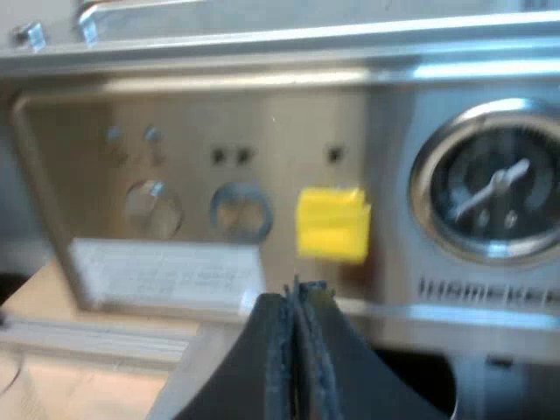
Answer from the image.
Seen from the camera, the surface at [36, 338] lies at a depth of 0.536 m.
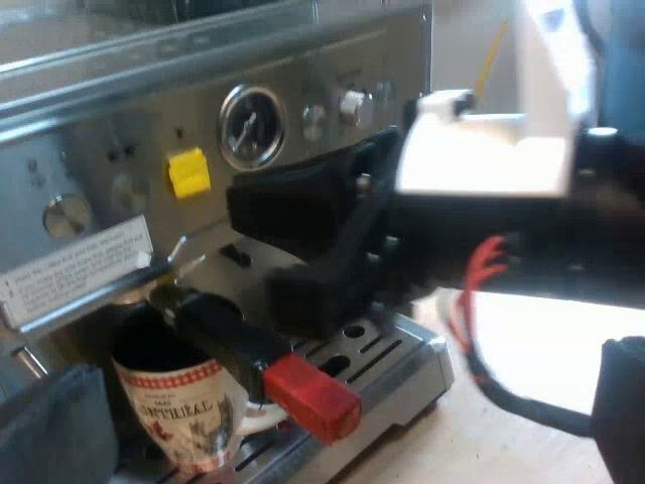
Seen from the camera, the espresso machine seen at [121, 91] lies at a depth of 0.261 m.
